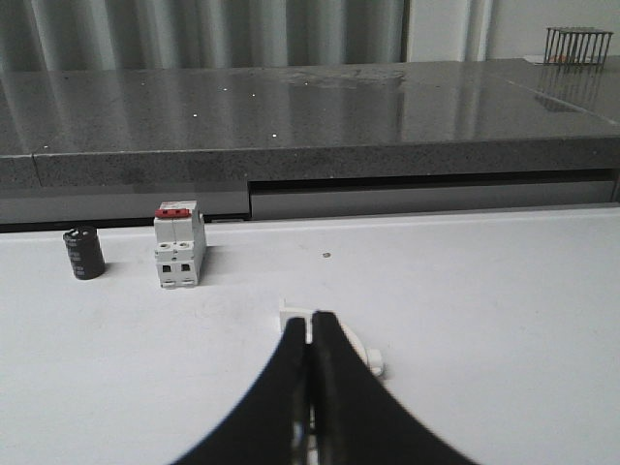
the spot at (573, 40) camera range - 39.8 inches
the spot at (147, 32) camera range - 39.6 inches
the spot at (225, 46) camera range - 39.9 inches
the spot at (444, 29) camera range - 41.3 inches
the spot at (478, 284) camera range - 18.3 inches
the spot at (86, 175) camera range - 21.2 inches
